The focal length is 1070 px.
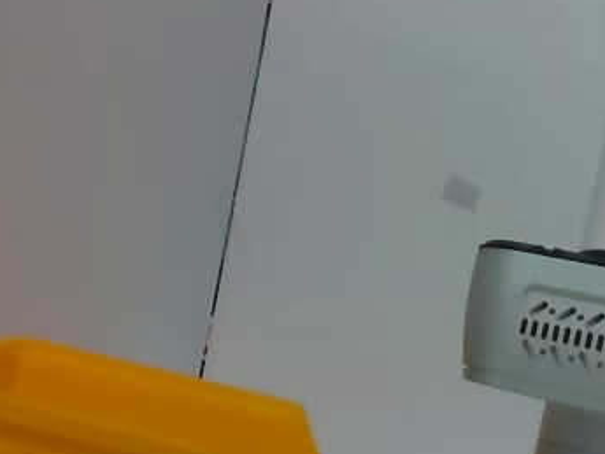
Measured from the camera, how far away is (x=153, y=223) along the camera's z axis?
2.682 ft

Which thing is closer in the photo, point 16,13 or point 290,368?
point 16,13

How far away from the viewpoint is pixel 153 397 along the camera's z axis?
24.21 inches

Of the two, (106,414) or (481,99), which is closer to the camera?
(106,414)

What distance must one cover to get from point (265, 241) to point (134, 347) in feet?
0.518

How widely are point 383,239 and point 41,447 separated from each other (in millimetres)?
445

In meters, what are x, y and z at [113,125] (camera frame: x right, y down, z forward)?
(-0.128, -0.069, 0.742)

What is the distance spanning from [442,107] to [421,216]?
0.090m

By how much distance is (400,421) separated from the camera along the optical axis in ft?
2.883

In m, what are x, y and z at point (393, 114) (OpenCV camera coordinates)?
(0.076, -0.093, 0.886)

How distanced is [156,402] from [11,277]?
5.11 inches

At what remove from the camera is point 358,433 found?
89.1 cm

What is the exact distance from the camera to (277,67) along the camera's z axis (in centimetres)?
92.0

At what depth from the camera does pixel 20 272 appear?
26.65 inches

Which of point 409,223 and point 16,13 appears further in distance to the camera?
point 409,223

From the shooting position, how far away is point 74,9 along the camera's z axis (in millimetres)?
679

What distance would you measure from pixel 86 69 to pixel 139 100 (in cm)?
7.0

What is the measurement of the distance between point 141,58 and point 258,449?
11.96 inches

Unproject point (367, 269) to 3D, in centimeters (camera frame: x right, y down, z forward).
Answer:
(5.4, 3.5, 89.1)

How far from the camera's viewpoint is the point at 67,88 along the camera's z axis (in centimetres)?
68.8

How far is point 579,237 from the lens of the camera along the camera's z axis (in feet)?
2.736
